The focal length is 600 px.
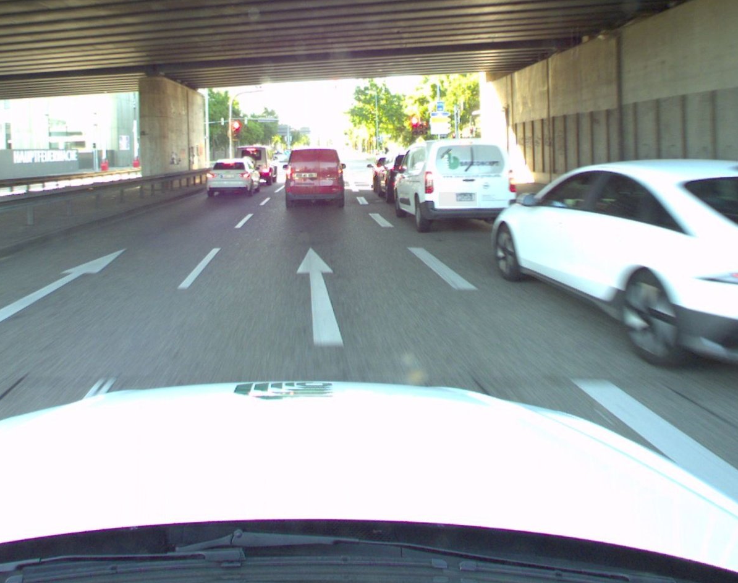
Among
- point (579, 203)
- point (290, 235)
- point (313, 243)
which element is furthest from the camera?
point (290, 235)

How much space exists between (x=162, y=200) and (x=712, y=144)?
585 inches

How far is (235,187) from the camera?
21580 millimetres

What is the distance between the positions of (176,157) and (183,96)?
3.27 m

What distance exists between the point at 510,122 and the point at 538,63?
4093 millimetres

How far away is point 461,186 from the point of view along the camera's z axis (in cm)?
1148

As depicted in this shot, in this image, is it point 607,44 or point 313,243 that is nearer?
point 313,243

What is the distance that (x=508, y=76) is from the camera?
26.5 metres

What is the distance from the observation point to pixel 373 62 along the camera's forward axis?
2397 centimetres

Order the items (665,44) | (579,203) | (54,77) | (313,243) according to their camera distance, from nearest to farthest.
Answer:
1. (579,203)
2. (313,243)
3. (665,44)
4. (54,77)

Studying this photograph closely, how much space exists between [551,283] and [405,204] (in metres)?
7.38

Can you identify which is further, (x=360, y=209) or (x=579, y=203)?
(x=360, y=209)

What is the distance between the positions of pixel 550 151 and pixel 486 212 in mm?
12469

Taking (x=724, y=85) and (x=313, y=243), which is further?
(x=724, y=85)

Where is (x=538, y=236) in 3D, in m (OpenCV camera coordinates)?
(1.74, -0.61, 6.76)

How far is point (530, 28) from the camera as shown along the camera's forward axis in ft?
59.1

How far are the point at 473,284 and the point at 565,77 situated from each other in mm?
15722

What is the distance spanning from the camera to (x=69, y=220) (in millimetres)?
12673

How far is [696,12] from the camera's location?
13356 millimetres

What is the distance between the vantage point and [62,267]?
8160 mm

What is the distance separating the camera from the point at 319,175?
1712 centimetres

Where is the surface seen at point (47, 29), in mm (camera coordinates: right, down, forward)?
(-8686, -6791, 14057)

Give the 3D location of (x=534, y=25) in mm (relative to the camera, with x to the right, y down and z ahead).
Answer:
(4922, -7843, 17701)
